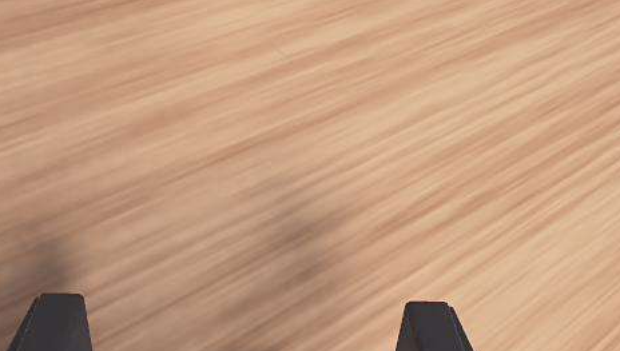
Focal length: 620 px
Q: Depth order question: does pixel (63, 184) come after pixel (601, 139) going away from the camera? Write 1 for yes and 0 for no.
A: 0
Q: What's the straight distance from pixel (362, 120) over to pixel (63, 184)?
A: 8.3 centimetres
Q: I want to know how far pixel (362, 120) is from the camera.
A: 17.4 centimetres
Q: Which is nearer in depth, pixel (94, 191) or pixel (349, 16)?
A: pixel (94, 191)
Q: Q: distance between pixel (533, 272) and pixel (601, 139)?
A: 6.1 centimetres
